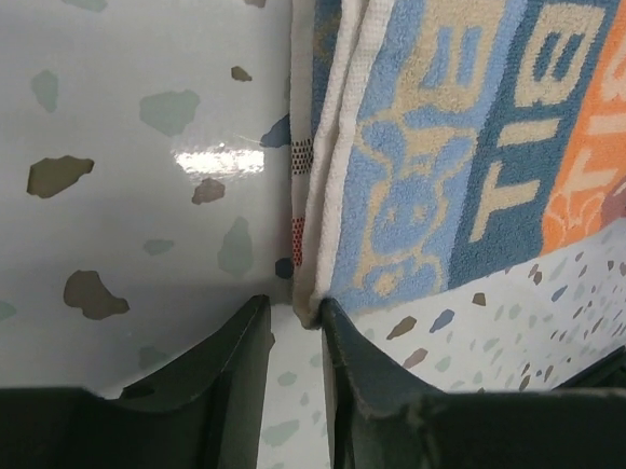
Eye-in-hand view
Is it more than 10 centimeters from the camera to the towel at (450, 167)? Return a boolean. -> True
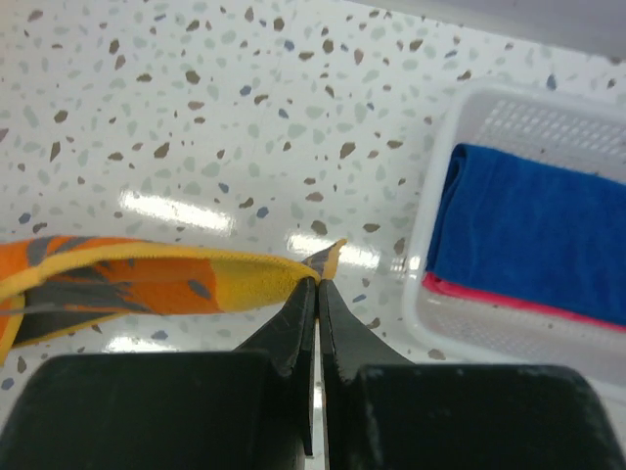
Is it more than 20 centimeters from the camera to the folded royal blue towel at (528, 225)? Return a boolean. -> True
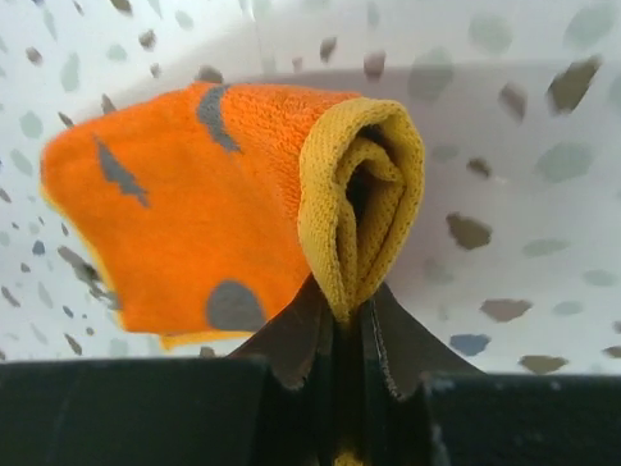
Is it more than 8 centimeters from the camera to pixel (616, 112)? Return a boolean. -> True
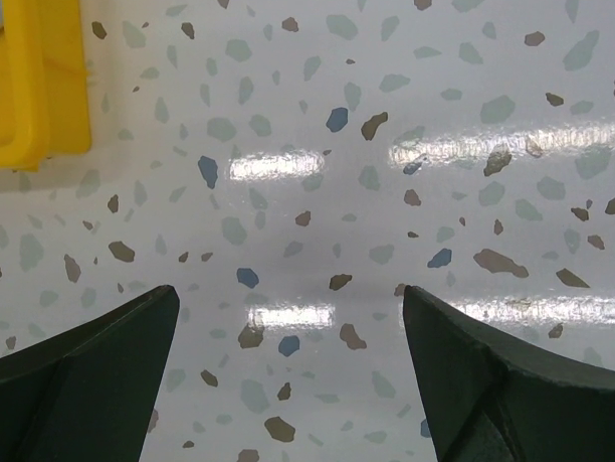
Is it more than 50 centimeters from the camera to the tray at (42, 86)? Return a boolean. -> False
